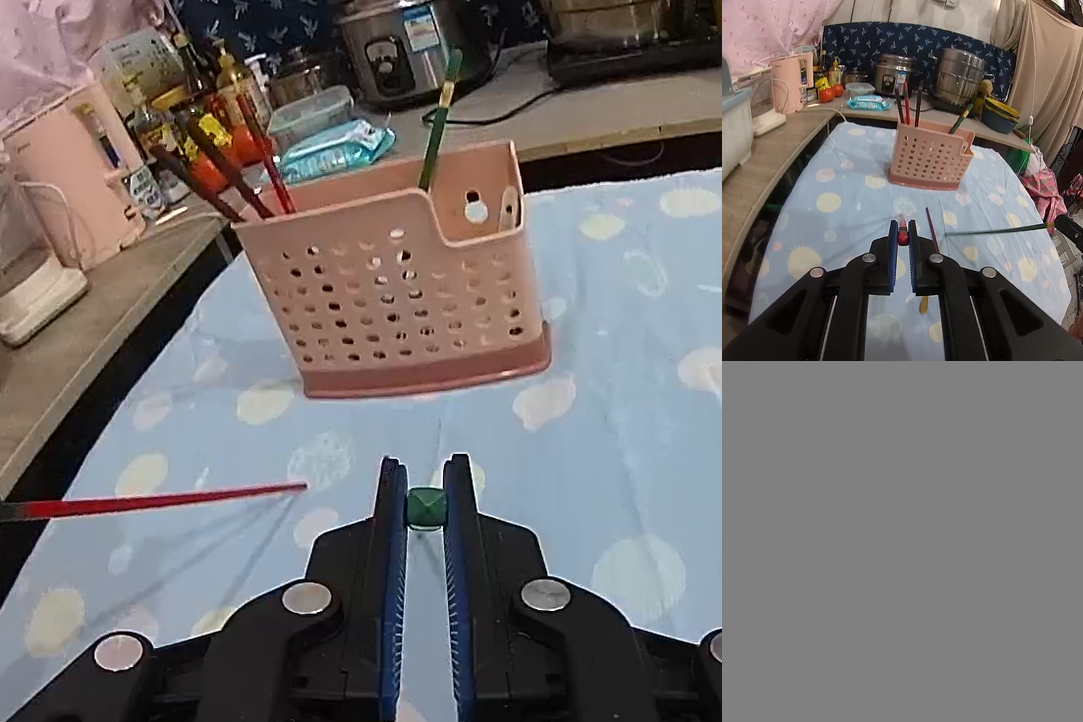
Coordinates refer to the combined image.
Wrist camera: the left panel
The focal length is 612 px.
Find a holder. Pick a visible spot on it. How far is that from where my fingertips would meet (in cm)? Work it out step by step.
Where the fingertips would meet: at (432, 496), depth: about 12.9 cm
Holder: at (404, 288), depth: about 38.5 cm
Ahead = object depth - fingertip depth = 38.5 - 12.9 = 25.6 cm
Right of the fingertips: about -1.5 cm
Down from the fingertips: about -6.2 cm
Distance = sqrt(ahead^2 + right^2 + down^2) = sqrt(25.6^2 + (-1.5)^2 + (-6.2)^2) = 26.4 cm
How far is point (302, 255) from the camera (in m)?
0.38
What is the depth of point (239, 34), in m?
1.27
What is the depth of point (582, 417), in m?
0.36
